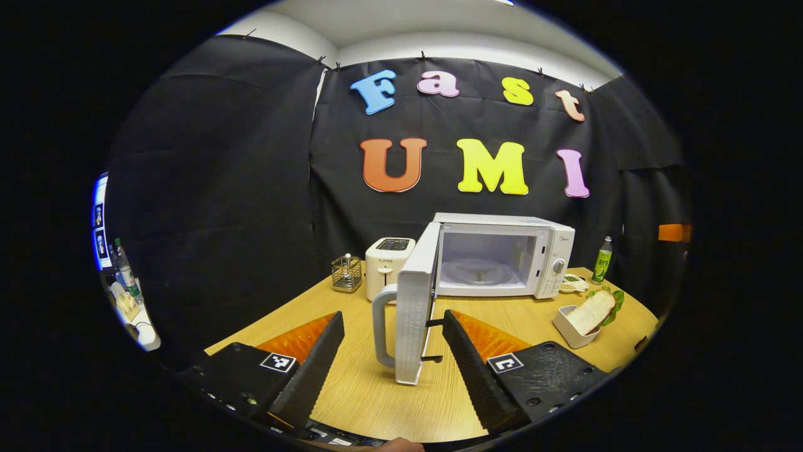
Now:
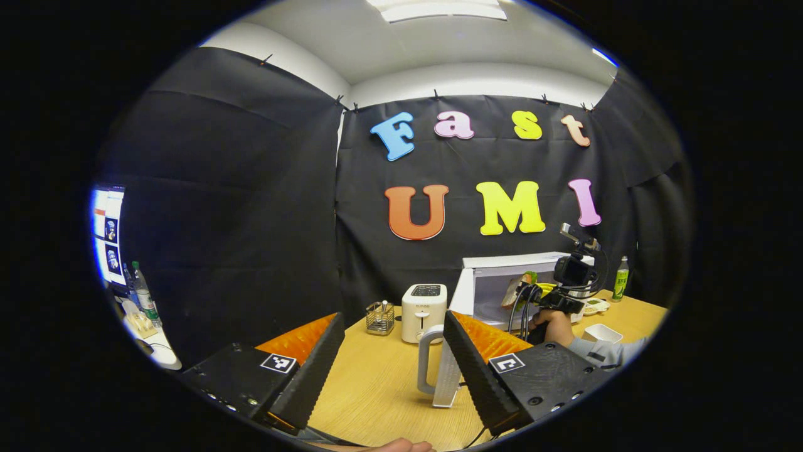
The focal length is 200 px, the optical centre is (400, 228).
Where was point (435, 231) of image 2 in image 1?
[409, 184]
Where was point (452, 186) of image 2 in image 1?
[430, 140]
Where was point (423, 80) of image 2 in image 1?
[412, 44]
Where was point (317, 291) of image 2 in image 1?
[290, 248]
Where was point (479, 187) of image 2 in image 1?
[460, 143]
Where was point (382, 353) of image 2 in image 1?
[346, 309]
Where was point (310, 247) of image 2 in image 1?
[283, 202]
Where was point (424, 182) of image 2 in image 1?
[402, 135]
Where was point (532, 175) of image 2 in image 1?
[518, 138]
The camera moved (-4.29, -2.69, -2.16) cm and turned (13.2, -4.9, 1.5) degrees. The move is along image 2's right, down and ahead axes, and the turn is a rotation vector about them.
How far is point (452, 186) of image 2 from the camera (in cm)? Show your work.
Match in image 1: (430, 140)
Lens distortion: too large to triangulate
Depth by eye ~ 90.1 cm
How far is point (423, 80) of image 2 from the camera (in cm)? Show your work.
Match in image 1: (412, 44)
Lens distortion: too large to triangulate
Depth by eye ~ 152.2 cm
